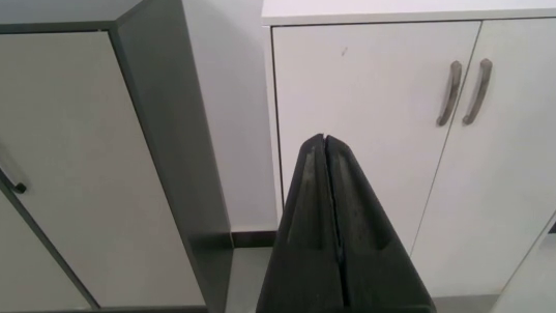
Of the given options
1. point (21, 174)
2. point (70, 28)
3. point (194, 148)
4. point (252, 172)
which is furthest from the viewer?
point (252, 172)

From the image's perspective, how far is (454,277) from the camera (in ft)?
2.192

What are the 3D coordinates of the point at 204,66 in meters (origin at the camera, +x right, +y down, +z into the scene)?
(-0.144, -0.175, 0.685)

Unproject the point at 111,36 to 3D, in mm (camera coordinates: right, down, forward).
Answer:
(-182, -131, 387)

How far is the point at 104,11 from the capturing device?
16.29 inches

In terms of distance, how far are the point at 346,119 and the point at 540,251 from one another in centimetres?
87.4

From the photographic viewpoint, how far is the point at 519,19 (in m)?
0.364

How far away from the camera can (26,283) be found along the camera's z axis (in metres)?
0.701

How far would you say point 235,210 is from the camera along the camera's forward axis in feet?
3.059

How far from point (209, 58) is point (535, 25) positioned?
52.0 cm

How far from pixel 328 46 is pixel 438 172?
10.30 inches

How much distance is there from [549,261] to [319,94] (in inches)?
36.35

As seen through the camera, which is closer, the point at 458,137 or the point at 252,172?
the point at 458,137

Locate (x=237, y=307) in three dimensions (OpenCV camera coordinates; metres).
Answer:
(-0.105, 0.392, 0.895)

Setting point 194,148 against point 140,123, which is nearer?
point 140,123

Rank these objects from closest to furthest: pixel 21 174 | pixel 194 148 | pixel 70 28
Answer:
pixel 70 28, pixel 21 174, pixel 194 148

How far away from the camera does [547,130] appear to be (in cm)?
44.6

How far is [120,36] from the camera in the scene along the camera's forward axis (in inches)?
15.36

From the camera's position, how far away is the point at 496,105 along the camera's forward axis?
42.7 cm

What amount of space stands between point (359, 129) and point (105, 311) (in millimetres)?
685

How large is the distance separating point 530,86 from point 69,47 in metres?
0.545

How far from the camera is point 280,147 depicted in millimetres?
472

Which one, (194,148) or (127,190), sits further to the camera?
(194,148)
